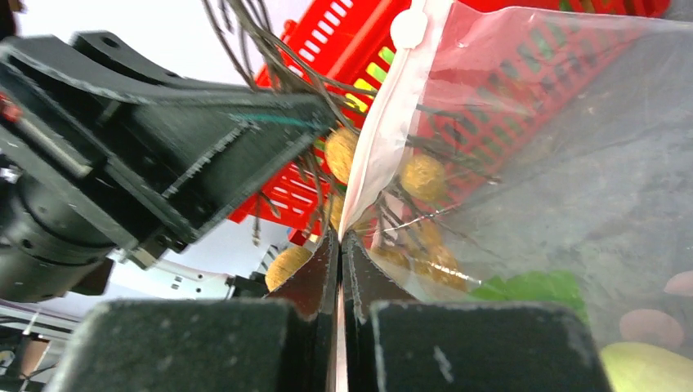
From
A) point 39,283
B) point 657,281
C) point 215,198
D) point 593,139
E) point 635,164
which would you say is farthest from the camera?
point 593,139

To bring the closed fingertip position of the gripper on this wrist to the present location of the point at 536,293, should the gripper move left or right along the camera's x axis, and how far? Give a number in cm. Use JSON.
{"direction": "right", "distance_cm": 16.5}

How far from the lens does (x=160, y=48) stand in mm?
685

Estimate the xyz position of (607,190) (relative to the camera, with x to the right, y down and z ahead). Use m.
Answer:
(0.230, -0.006, 0.306)

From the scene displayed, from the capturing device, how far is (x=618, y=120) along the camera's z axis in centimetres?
32.4

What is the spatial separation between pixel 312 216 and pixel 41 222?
8.57 inches

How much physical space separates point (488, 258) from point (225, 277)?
0.342 metres

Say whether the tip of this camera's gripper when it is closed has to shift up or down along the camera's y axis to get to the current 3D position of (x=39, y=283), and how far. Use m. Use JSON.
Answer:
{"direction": "down", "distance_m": 0.030}

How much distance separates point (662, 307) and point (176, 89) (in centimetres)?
34.7

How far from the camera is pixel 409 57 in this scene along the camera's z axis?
0.143 meters

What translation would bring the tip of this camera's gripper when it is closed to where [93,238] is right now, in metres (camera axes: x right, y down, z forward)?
(-0.121, 0.004, 0.021)

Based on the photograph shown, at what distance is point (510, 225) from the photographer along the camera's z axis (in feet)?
1.091

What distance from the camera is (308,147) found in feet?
0.505

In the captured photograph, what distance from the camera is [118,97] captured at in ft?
0.440

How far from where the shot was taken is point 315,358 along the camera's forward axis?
53 millimetres

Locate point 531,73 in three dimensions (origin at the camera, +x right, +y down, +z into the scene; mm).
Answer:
(178, -117, 334)

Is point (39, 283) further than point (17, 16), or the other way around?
point (39, 283)

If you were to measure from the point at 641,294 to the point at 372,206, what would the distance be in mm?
259

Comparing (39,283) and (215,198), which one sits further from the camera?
(39,283)

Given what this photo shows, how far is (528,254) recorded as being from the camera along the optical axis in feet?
1.038

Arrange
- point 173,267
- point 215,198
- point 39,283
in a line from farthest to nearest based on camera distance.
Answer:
point 173,267 > point 39,283 > point 215,198

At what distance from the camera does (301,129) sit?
14.7 centimetres

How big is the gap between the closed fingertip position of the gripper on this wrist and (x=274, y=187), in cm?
20.2

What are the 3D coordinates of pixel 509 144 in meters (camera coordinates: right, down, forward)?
(0.167, -0.053, 0.357)

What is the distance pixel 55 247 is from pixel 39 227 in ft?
0.041

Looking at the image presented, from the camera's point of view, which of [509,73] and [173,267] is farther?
[173,267]

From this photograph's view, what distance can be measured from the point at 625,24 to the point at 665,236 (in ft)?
0.644
